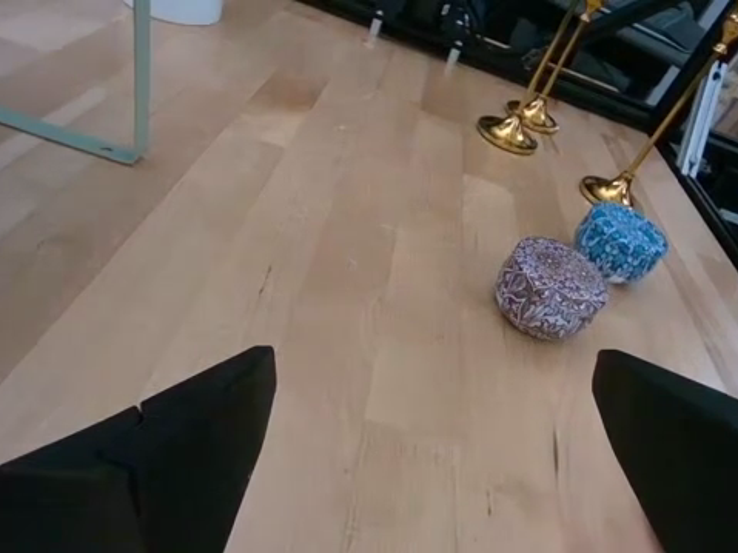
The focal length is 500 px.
Input: If horizontal pixel positions are counted from the image's right edge, is the round blue patterned candle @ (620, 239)'s value smaller or larger than the gripper's?
Output: Smaller
Input: Is the round blue patterned candle in the direction the gripper goes when it moves right in the camera image?
Output: Yes
